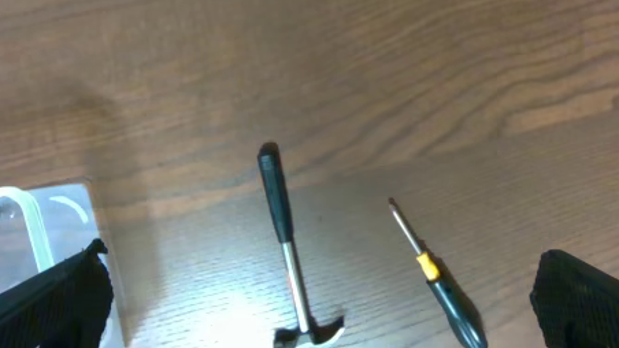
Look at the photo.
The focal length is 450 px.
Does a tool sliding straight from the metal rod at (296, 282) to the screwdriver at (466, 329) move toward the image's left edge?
no
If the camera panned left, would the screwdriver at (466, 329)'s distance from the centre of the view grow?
yes
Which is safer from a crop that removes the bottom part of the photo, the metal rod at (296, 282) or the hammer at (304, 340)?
the metal rod
